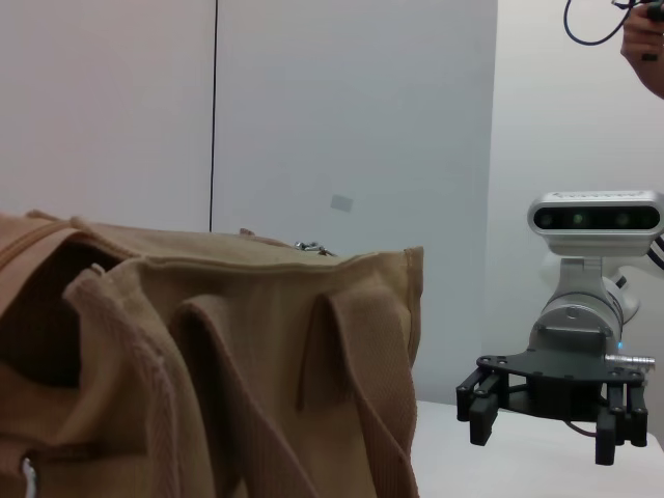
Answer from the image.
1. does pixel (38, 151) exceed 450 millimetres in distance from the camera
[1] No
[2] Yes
2
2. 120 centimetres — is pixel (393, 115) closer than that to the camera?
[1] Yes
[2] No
1
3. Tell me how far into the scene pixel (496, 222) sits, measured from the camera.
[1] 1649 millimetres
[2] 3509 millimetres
1
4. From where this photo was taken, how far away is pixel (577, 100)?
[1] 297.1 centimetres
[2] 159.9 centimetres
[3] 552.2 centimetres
2
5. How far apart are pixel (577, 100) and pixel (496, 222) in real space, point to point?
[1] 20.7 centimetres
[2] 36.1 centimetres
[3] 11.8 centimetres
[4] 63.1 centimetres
2
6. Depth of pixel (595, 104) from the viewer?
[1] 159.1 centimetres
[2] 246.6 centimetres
1
